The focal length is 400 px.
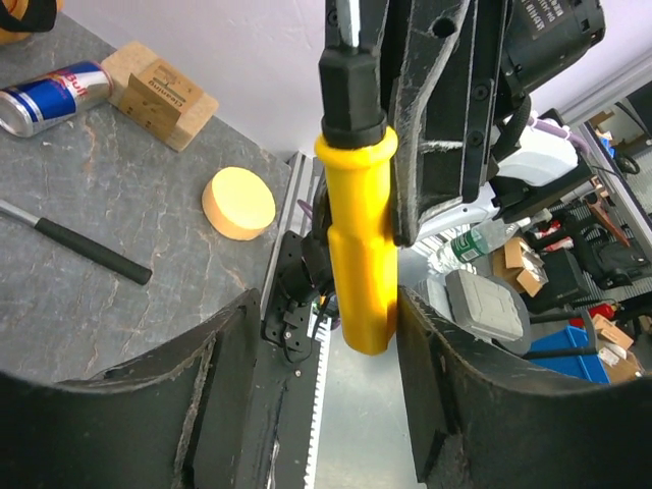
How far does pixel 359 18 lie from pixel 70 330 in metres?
0.445

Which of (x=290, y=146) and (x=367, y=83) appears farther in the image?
(x=290, y=146)

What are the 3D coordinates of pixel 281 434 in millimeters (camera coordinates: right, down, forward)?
(-63, 237, 498)

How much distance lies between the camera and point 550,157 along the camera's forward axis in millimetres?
408

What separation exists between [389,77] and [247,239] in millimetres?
514

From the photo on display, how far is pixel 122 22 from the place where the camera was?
0.624m

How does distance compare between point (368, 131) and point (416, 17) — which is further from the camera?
point (416, 17)

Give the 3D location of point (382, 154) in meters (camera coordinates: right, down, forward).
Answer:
(0.012, -0.021, 0.092)

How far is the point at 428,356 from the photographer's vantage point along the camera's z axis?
3.65 inches

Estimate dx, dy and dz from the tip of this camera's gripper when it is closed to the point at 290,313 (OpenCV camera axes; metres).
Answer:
(-0.059, 0.079, 0.437)

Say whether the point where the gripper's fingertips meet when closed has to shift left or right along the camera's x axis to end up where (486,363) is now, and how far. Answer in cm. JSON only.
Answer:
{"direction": "right", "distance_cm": 3.3}

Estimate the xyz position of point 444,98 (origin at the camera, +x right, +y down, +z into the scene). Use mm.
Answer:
(44, -57, 154)

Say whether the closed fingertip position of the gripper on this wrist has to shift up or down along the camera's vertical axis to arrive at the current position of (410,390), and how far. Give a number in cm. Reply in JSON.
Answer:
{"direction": "down", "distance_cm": 2.2}

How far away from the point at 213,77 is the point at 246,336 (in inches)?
26.46

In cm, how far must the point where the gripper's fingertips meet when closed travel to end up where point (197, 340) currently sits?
6.2

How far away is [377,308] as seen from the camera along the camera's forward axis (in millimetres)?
122

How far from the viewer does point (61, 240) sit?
1.417 feet

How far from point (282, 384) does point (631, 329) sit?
3.232m

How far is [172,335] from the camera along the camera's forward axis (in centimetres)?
47.2

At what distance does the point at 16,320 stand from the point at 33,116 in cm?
22.5

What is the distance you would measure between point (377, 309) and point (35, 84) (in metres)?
0.523

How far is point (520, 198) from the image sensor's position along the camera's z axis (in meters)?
0.486

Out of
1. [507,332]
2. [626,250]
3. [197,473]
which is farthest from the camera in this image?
[626,250]

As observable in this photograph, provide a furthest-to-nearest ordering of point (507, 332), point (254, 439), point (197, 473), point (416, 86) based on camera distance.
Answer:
point (507, 332), point (254, 439), point (416, 86), point (197, 473)

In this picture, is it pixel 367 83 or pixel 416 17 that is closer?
pixel 367 83

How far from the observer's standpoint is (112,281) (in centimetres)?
45.5

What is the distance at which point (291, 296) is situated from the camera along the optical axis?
0.588m
